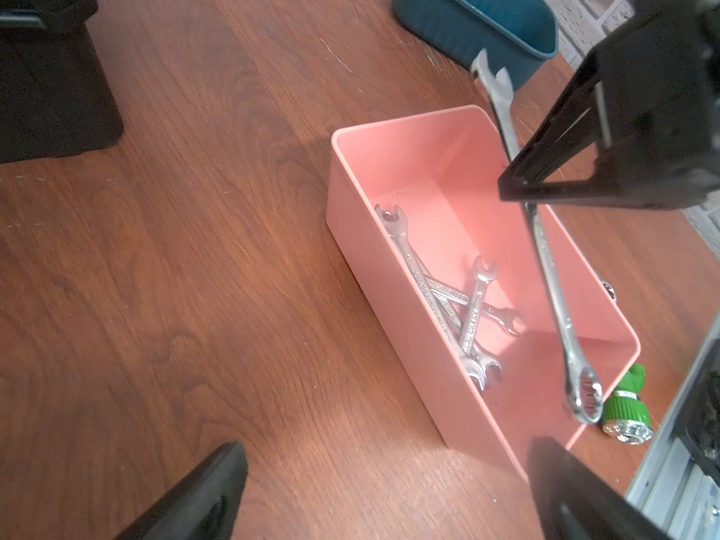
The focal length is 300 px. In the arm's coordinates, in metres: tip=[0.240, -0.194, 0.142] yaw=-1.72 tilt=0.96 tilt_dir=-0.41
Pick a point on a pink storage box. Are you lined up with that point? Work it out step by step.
Pink storage box: at (428, 162)
Spot straight below the gripper: (325, 434)
Gap right in the image ≈ 0.073 m
Gap up in the image ≈ 0.222 m
Image right, in the arm's axes = (cos(yaw), sin(yaw)) = (cos(-1.72), sin(-1.72)) = (-0.149, -0.989)
Image up, in the arm's axes = (-sin(yaw), cos(yaw)) = (0.989, -0.149)
Move = gap right × image right + gap up × image up = 0.073 × (-0.149, -0.989) + 0.222 × (0.989, -0.149) = (0.209, -0.105) m
Target = tip + move = (0.240, -0.194) + (0.209, -0.105) = (0.449, -0.299) m
Length of the move = √(0.209² + (-0.105)²) = 0.234 m
Lined up (within 0.02 m)? 0.234 ≥ 0.02, so no
